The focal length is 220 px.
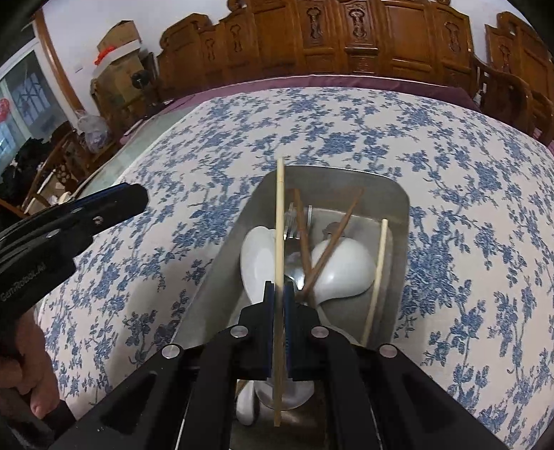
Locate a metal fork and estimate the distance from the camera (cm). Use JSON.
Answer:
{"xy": [290, 235], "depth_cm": 19.7}

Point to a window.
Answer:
[16, 112]

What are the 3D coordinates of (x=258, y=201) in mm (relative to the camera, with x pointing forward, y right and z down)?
(183, -16, -20)

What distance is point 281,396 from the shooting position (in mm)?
95

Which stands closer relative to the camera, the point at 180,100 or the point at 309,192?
the point at 309,192

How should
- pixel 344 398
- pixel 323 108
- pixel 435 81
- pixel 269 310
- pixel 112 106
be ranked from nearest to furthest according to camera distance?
pixel 344 398, pixel 269 310, pixel 323 108, pixel 435 81, pixel 112 106

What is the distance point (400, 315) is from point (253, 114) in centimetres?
44.4

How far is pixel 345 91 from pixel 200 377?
1.756 ft

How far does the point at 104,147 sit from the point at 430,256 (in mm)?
1915

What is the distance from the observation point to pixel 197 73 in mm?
1191

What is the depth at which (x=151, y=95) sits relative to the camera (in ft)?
4.261

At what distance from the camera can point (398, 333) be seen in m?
0.131

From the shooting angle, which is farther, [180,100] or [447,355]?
[180,100]

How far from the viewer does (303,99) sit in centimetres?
42.2

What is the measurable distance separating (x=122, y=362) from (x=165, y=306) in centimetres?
9.1

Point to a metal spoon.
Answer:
(296, 276)

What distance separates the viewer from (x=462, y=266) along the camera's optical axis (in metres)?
0.142

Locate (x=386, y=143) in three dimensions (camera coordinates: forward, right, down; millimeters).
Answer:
(267, 154, -116)

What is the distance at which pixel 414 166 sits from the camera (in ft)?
0.749

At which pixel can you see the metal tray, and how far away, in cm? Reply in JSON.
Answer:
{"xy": [394, 194], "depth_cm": 15.4}

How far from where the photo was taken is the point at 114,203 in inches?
3.80
